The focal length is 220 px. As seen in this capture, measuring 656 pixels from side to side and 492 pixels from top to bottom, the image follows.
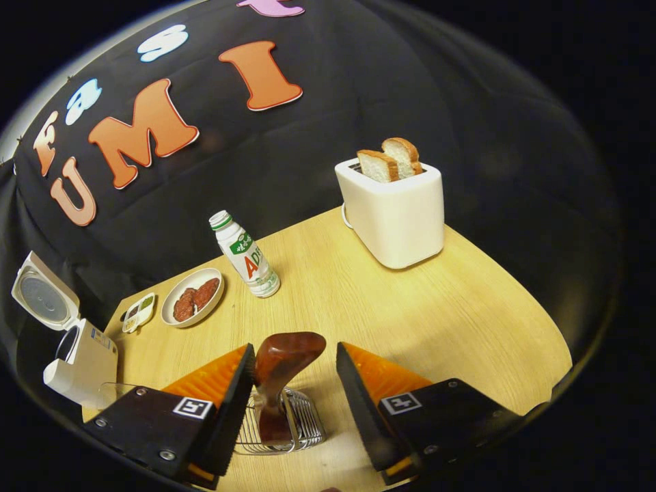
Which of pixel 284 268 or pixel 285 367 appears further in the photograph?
pixel 284 268

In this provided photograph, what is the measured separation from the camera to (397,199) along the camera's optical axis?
0.264 meters

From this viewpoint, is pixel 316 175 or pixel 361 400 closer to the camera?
pixel 361 400

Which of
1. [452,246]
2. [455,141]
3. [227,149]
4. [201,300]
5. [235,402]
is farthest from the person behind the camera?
[455,141]

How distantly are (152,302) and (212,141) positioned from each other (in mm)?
566

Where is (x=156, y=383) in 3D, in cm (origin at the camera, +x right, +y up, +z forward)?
(-31.4, -30.5, 24.2)

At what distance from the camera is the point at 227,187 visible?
55.7 cm

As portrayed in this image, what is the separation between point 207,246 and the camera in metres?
0.649

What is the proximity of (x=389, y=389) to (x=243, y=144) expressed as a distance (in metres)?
0.621

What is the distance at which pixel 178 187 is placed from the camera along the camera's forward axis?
0.513m

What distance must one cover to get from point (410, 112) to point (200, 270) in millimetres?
812

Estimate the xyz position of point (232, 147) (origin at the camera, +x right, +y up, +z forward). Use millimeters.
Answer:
(-243, 306, 495)

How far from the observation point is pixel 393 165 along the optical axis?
261 mm

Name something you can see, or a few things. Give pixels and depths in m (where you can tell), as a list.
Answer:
- wooden spoon (283, 359): 0.092 m
- small divided dish (139, 310): 0.467 m
- white bottle (247, 256): 0.339 m
- open cooker (81, 365)
- wooden table (432, 314): 0.263 m
- wire chopstick holder (289, 427)

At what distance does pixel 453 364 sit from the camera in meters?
0.191

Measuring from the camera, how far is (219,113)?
429 millimetres

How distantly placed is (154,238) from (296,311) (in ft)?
2.019

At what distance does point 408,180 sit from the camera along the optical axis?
0.258m
